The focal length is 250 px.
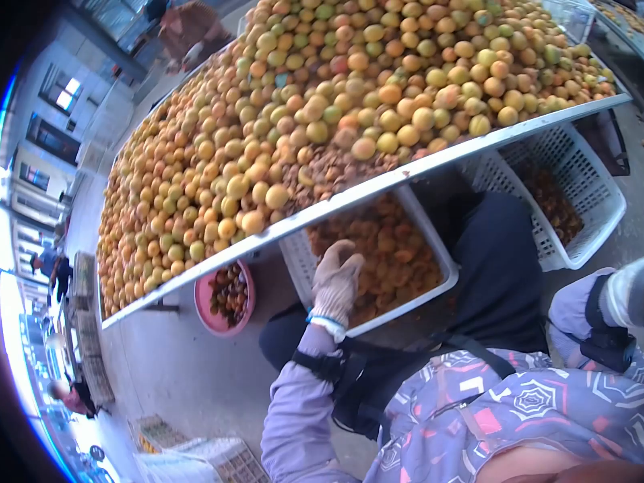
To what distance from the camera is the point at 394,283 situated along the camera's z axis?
61.0 cm

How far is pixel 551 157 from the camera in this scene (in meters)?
0.541

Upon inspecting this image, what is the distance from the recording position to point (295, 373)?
11.50 inches

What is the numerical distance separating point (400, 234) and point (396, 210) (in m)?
0.109

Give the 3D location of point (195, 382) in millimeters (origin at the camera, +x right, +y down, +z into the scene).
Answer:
(-766, 808, 1130)

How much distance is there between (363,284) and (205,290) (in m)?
0.770

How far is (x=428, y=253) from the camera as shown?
63.4cm

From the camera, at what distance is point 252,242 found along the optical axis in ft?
1.574

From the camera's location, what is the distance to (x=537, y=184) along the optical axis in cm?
59.8

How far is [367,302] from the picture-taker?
2.167 ft

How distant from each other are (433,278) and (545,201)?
1.735 feet

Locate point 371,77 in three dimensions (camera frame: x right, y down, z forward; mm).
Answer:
(94, -351, 436)

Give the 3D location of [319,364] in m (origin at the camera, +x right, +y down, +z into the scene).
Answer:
(-0.008, 0.163, 0.301)

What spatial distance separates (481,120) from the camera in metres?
0.328

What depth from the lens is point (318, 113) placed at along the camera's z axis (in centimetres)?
42.6

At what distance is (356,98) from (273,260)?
62.6 cm

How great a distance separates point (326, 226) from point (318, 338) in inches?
21.18
